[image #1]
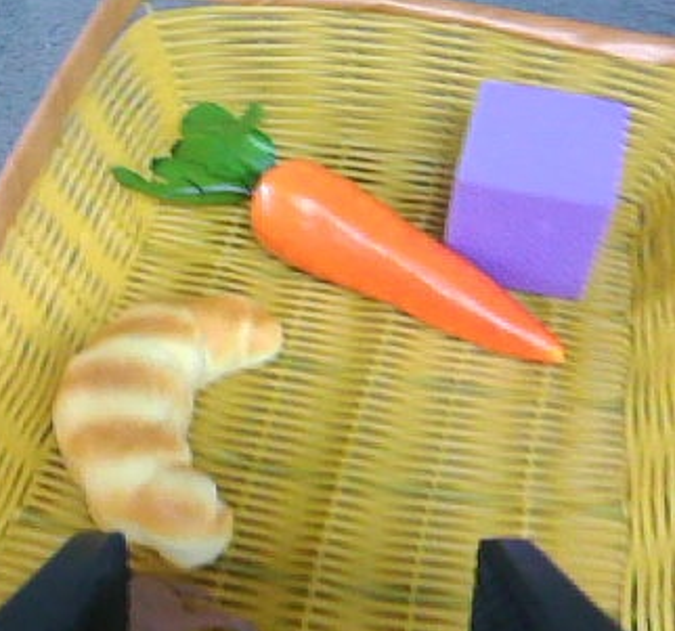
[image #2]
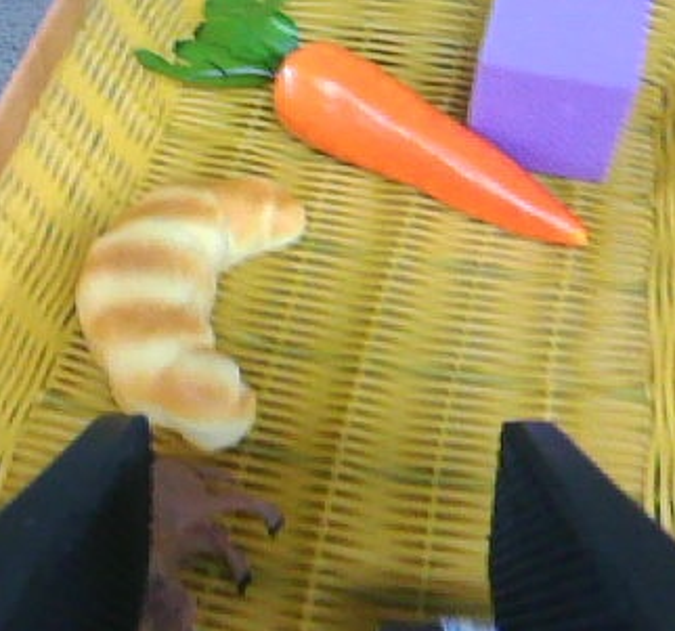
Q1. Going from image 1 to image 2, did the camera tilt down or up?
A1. Down

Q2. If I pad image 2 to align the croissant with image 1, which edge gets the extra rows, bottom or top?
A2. Top

